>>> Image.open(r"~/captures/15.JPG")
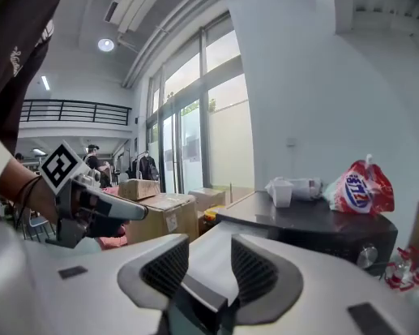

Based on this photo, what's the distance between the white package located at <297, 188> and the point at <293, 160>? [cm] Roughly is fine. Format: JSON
{"value_cm": 66}
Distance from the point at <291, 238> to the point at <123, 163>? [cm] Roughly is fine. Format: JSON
{"value_cm": 492}
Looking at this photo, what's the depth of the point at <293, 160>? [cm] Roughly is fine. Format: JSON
{"value_cm": 98}
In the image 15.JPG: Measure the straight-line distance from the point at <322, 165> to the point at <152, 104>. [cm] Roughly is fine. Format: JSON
{"value_cm": 461}
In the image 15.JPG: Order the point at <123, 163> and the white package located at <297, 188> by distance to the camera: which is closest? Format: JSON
{"value": "white package located at <297, 188>"}
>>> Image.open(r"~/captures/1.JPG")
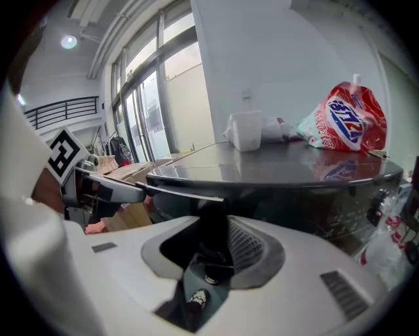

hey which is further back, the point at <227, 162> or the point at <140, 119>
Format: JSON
{"value": "point at <140, 119>"}
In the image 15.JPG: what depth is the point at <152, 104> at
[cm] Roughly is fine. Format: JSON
{"value_cm": 370}
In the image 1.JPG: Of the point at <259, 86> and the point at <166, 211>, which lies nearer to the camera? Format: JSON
{"value": "point at <166, 211>"}
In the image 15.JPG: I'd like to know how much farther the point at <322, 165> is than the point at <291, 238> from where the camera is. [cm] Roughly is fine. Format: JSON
{"value_cm": 55}
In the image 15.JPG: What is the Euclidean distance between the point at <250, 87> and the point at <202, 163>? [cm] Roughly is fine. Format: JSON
{"value_cm": 139}
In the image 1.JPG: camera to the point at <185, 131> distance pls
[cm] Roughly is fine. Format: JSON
{"value_cm": 151}
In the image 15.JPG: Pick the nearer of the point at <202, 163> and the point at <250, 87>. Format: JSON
{"value": "point at <250, 87>"}
